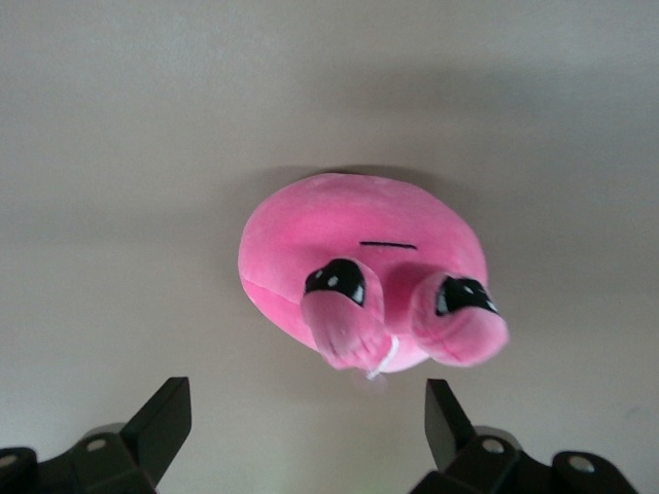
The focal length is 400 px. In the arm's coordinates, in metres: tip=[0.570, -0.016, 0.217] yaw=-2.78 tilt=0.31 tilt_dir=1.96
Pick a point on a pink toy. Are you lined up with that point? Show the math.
Pink toy: pixel (360, 273)
Going straight down, the gripper lands at: (311, 347)
Gap right in the image ~ 0.027 m
Gap up in the image ~ 0.028 m
Image right, in the arm's axes = (cos(yaw), sin(yaw)) = (cos(-2.78), sin(-2.78)) = (-0.935, -0.354)
Image up, in the arm's axes = (-sin(yaw), cos(yaw)) = (0.354, -0.935)
Move = gap right * image right + gap up * image up = 0.027 * (-0.935, -0.354) + 0.028 * (0.354, -0.935) = (-0.015, -0.036) m
Goal = tip + move = (0.570, -0.016) + (-0.015, -0.036) = (0.555, -0.052) m
Distance to move = sqrt((-0.015)**2 + (-0.036)**2) = 0.039 m
Lined up (within 0.02 m)? 0.039 >= 0.02, so no
